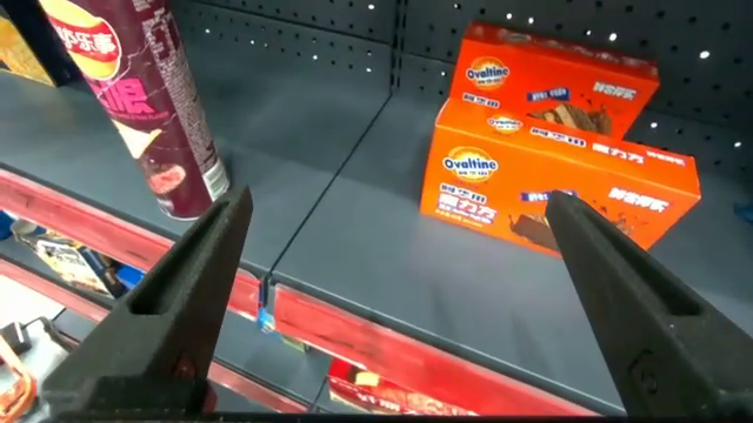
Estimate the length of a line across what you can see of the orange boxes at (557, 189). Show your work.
Actual size ≈ 17.3 cm
Opposite edges: (429, 156), (675, 219)
Size in pixels = √((675 − 429)² + (219 − 156)²) = 254 px
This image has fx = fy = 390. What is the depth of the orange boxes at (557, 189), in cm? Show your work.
Depth = focal length × actual size / size in pixels = 390 × 17.3 / 254 = 26.6 cm
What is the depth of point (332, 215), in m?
0.34
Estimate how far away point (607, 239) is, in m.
0.10
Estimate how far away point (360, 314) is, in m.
0.29
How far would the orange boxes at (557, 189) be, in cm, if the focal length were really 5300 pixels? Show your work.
Depth = focal length × actual size / size in pixels = 5300 × 17.3 / 254 = 361.0 cm
